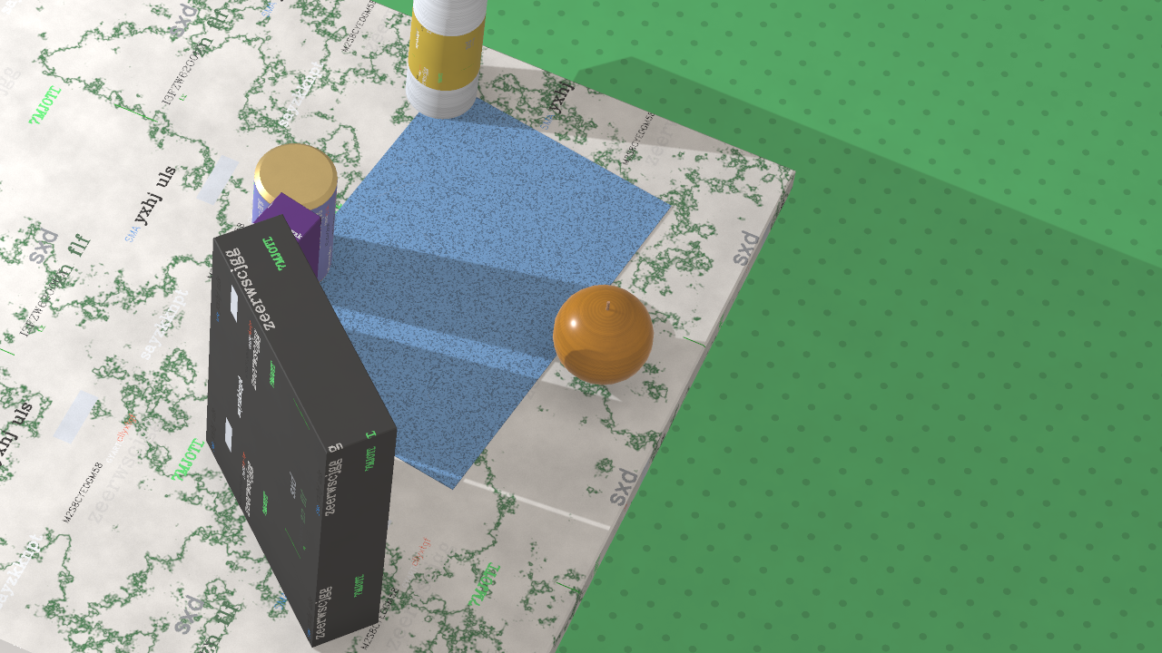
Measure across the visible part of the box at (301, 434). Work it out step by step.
Physical size ≈ 29.1 cm
Edges: (212, 260), (380, 589)
Apparent size = √((380 - 212)² + (589 - 260)²) = 369 px
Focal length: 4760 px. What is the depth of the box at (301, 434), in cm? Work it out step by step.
Depth = focal length × physical size / apparent size = 4760 × 29.1 / 369 = 375.4 cm
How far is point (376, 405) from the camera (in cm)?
346.1
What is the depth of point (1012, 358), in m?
4.960
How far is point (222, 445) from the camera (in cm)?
372.1
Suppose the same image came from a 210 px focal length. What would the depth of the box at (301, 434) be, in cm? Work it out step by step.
Depth = focal length × physical size / apparent size = 210 × 29.1 / 369 = 16.6 cm
